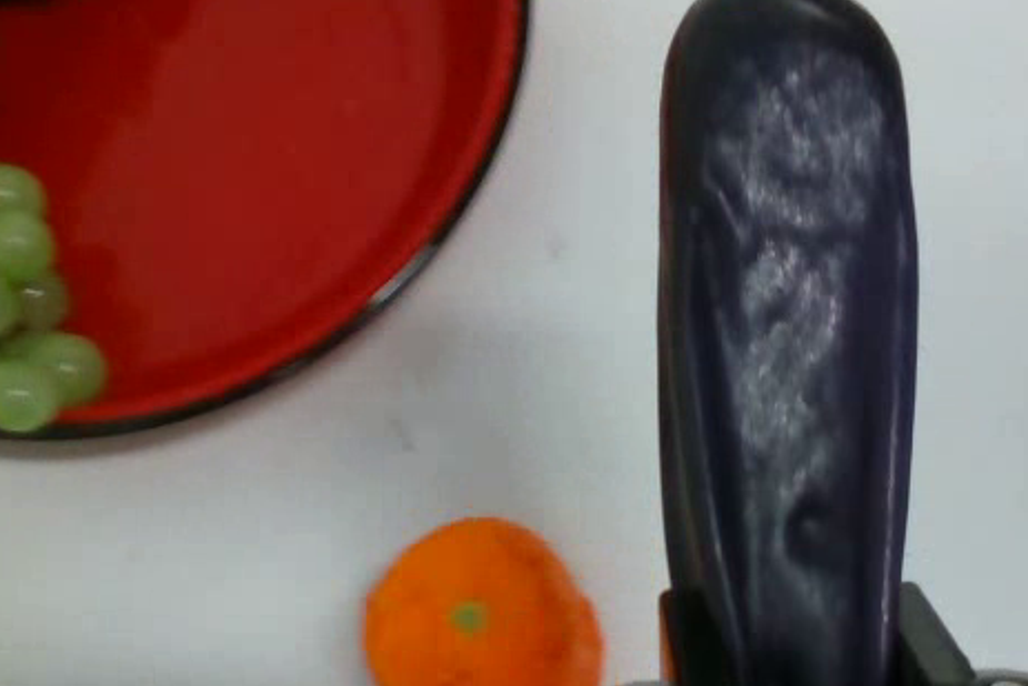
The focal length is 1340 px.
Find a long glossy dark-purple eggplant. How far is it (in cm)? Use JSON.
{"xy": [784, 207], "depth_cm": 17.6}
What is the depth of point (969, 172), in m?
0.379
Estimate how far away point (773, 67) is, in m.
0.176
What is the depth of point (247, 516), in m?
0.364
